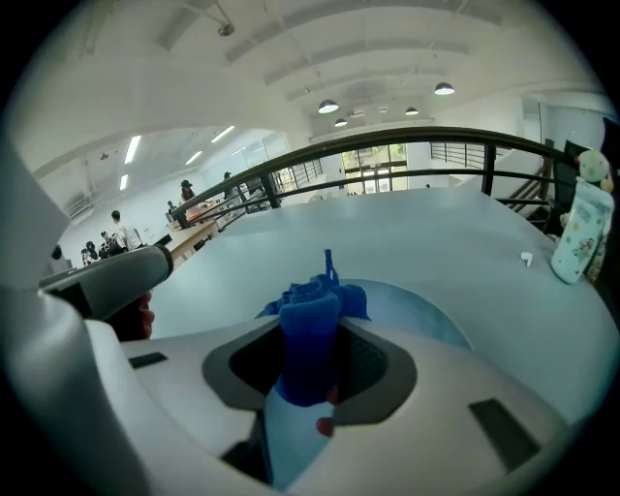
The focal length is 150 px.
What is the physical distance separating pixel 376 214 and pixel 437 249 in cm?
22.2

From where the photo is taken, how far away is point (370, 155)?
588.0cm

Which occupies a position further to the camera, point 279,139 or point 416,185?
point 416,185

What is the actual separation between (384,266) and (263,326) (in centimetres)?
23.0

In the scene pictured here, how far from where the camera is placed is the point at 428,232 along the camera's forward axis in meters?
0.284

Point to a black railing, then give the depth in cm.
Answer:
(407, 137), 56.5 cm

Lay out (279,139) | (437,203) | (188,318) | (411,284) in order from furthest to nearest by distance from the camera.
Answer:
(279,139) > (437,203) > (188,318) > (411,284)

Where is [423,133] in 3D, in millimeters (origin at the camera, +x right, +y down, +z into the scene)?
(583, -547, 519)

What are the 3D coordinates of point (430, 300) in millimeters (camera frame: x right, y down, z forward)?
(167, 85, 157)

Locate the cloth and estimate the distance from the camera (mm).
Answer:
[310,328], 78 mm

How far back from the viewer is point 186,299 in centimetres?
28.2

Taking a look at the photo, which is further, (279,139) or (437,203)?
(279,139)

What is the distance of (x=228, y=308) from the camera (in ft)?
0.782

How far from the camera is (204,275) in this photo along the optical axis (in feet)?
1.187

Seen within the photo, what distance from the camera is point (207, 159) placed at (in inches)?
180.24

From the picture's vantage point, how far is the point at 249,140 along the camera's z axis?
4.491 metres

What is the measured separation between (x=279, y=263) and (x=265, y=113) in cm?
485.4

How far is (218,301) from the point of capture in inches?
10.21

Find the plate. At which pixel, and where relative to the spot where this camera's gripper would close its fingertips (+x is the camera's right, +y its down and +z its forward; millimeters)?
[417,315], offset (134, 36, 30)

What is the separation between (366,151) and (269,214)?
7024mm
